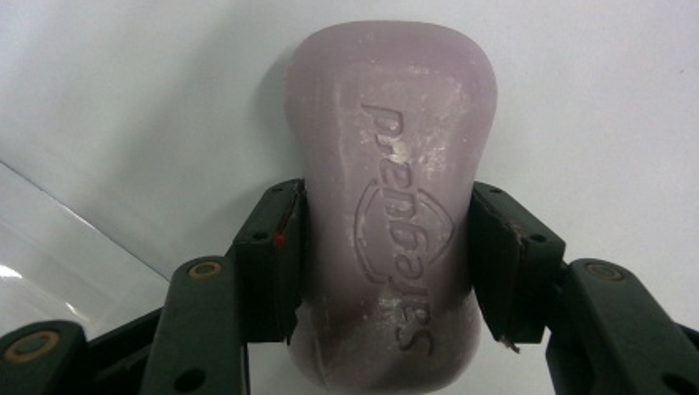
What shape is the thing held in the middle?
It is a rounded oblong that narrows at the waist, a bit like an hourglass.
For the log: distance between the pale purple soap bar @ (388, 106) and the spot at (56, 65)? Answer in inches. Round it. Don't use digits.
four inches
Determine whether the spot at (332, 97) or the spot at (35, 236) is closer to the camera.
the spot at (332, 97)
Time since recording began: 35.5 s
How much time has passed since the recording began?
35.5 seconds
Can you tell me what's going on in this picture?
A dark two-jawed gripper is holding a pale purple bar of soap with raised lettering over a white surface.
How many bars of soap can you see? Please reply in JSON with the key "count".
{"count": 1}
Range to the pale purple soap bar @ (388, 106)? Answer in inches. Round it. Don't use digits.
three inches
